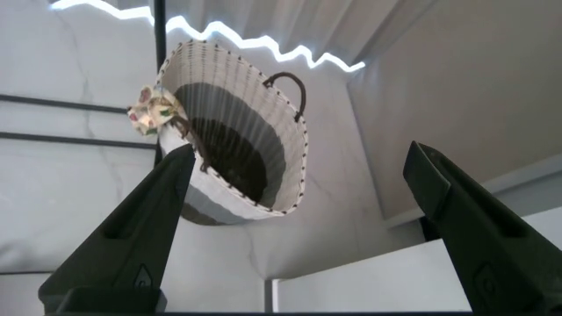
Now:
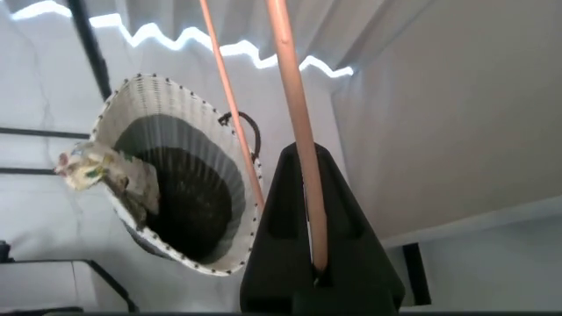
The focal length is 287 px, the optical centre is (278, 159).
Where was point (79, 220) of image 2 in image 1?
[117, 189]
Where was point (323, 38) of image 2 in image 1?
[340, 31]
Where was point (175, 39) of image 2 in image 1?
[201, 31]
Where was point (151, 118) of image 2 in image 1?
[195, 86]
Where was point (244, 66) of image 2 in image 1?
[265, 58]
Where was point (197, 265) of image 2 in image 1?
[256, 204]
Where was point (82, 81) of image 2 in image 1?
[118, 63]
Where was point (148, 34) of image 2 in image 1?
[176, 25]
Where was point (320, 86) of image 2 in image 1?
[336, 78]
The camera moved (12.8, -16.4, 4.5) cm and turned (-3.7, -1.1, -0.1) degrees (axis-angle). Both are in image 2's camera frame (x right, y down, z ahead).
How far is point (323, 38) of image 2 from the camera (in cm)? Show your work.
Same point in image 1: (340, 31)
Lens distortion: small
Corrected for the turn = (340, 31) rotated by (3.7, 1.1, 0.1) degrees = (348, 8)
Parallax in y = 8 - 38 = -30 px
Pixels from centre = 8 - 159 = -151 px
Depth = (focal length * move down - pixels from centre * move ahead) / parallax = (287 * (-16.4) - (-151) * 4.5) / (-30) = (-4706.8 - (-679.5)) / (-30) = -4027.3 / (-30) = 134.2 cm
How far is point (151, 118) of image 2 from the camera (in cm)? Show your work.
Same point in image 1: (195, 86)
Lens distortion: small
Corrected for the turn = (195, 86) rotated by (3.7, 1.1, 0.1) degrees = (200, 66)
Parallax in y = 66 - 118 = -52 px
Pixels from centre = 66 - 159 = -93 px
Depth = (focal length * move down - pixels from centre * move ahead) / parallax = (287 * (-16.4) - (-93) * 4.5) / (-52) = (-4706.8 - (-418.5)) / (-52) = -4288.3 / (-52) = 82.5 cm
